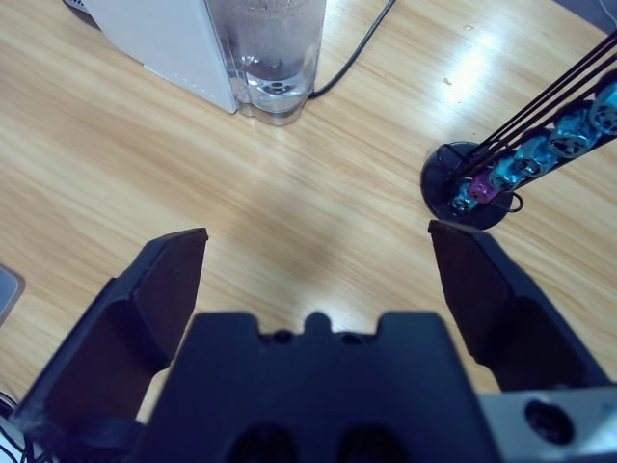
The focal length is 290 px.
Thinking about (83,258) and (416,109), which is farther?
(416,109)

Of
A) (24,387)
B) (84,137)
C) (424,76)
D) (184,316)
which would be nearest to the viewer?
(184,316)

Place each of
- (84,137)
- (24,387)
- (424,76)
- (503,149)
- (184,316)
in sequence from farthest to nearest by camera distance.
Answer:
1. (424,76)
2. (84,137)
3. (24,387)
4. (503,149)
5. (184,316)

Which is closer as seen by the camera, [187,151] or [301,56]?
[301,56]

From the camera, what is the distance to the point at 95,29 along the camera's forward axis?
344 millimetres

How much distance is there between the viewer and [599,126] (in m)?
0.167

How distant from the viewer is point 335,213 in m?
0.328

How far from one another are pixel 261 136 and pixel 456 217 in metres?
0.245

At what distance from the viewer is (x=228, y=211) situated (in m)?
0.319

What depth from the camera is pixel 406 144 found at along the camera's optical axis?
13.82 inches

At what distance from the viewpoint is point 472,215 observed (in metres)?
0.332

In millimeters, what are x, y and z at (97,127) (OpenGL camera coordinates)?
(-249, 133, -322)

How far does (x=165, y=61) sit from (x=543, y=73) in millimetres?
480

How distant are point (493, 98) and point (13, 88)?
1.947 ft

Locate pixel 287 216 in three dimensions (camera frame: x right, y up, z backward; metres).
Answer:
(-0.032, 0.032, -0.323)

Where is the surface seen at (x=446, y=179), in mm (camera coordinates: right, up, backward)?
(152, 76, -335)

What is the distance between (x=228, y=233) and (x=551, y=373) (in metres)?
0.295

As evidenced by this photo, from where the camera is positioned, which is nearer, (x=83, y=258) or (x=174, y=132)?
(x=83, y=258)

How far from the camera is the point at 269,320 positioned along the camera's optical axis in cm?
30.2

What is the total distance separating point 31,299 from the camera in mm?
285

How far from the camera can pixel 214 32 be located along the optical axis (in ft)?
0.766

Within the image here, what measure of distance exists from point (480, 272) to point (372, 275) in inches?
9.18

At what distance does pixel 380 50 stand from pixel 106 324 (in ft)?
1.400
